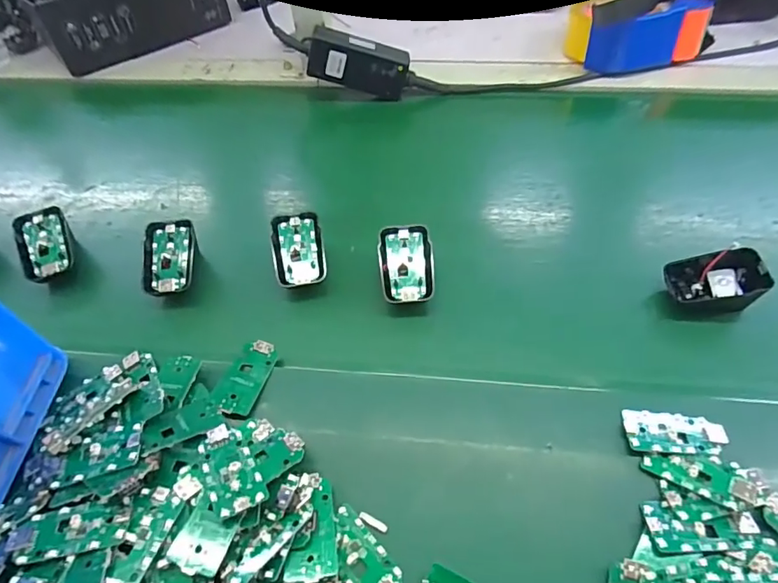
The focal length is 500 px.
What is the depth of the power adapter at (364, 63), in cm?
59.1
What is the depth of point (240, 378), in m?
0.386
